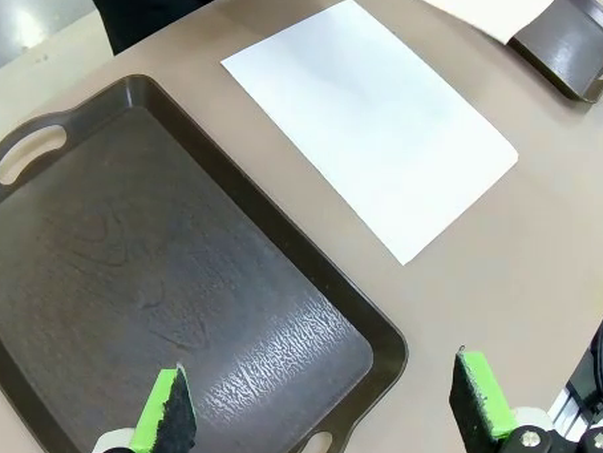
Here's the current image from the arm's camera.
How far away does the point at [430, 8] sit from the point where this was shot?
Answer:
It's about 60.9 centimetres away.
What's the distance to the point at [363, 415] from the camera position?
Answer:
That's 36.8 centimetres.
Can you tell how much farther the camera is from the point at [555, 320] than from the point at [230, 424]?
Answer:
I'd say 8.7 centimetres.
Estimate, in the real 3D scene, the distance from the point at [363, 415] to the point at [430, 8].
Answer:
I get 53.6 centimetres.
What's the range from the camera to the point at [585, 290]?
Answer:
About 47.9 centimetres from the camera.
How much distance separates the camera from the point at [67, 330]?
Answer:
Maybe 37.6 centimetres.
